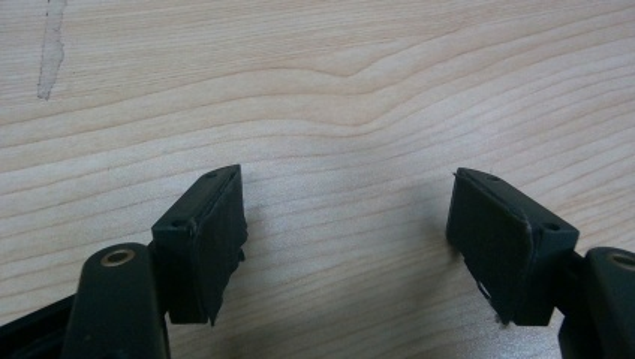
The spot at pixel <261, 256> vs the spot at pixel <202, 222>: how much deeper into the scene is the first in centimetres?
by 4.4 centimetres
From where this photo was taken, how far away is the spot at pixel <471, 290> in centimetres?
Somewhere near 11.0 centimetres.
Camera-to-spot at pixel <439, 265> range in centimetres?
Its depth is about 11.3 centimetres.
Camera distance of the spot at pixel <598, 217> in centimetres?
11.5 centimetres, roughly.
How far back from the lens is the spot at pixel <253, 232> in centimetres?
Depth: 11.6 centimetres.
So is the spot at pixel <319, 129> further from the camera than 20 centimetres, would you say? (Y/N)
N.
